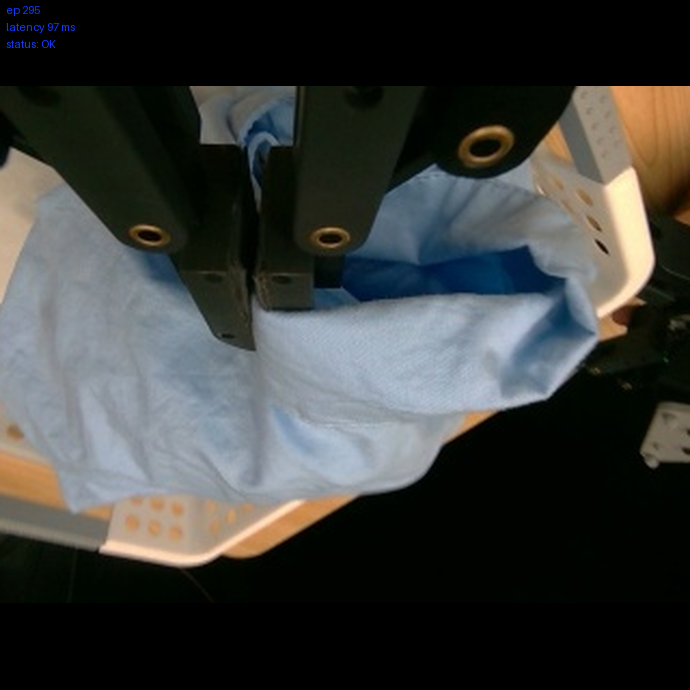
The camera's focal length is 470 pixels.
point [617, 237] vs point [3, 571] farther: Point [3, 571]
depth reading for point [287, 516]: 17 inches
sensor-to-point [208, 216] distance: 3 inches
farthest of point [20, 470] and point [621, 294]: Point [20, 470]
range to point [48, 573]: 43 inches
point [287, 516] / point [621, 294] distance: 13 inches
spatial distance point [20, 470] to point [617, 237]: 14 inches
